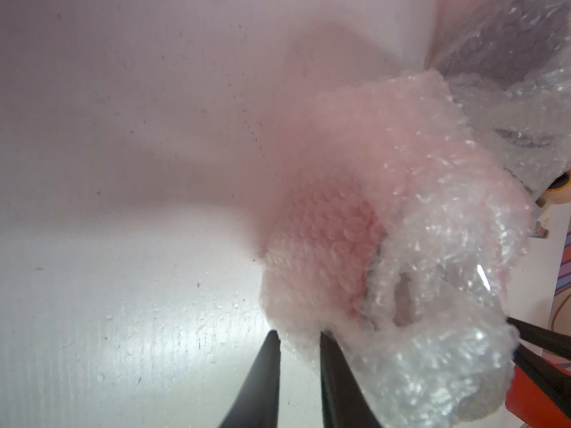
Sideways, where's the lavender-grey mug seen at <503, 48> compared to the fingertips?
Answer:
Right 0.133 metres
Would the lavender-grey mug seen at <503, 48> remain out ahead of the end effector after it moves 0.3 metres forward? Yes or no?
Answer:
No
If I want the jaws centered on the lavender-grey mug seen at <503, 48> vertically in the wrist view, how far up or down do I go?
Answer:
Up 0.106 metres
